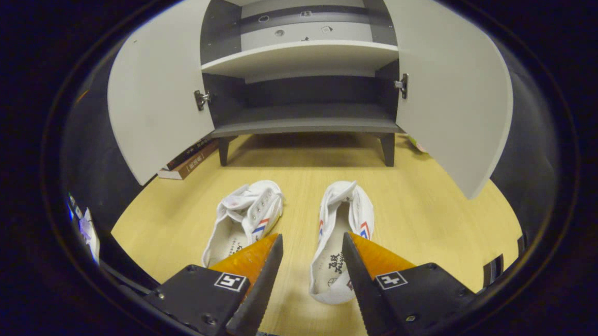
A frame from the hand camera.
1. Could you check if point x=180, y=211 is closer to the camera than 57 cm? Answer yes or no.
Yes
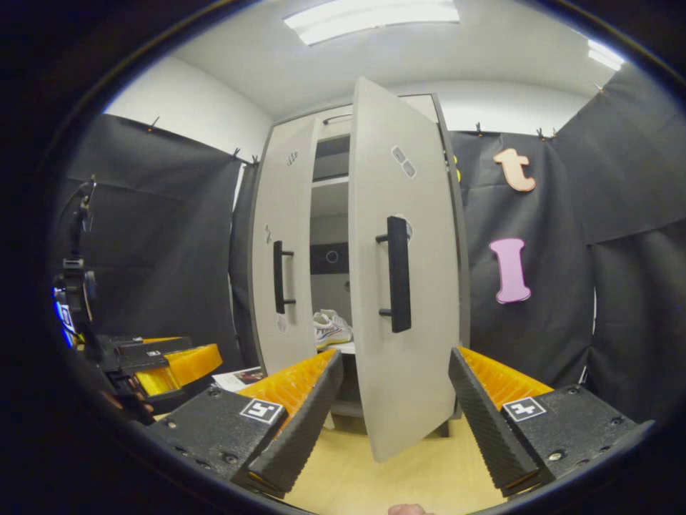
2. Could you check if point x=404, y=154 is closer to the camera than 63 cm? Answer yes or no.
Yes
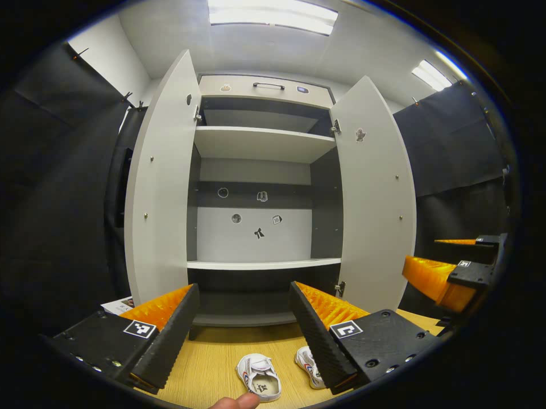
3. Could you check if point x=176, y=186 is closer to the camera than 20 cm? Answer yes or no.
No
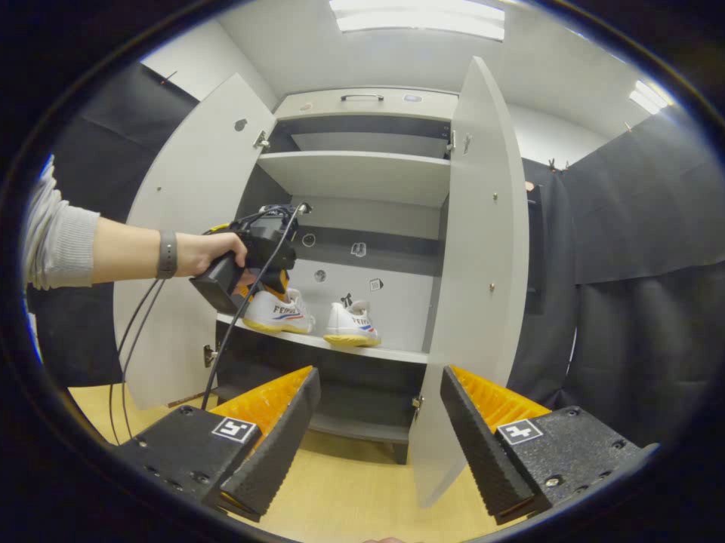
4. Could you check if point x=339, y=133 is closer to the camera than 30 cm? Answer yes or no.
No
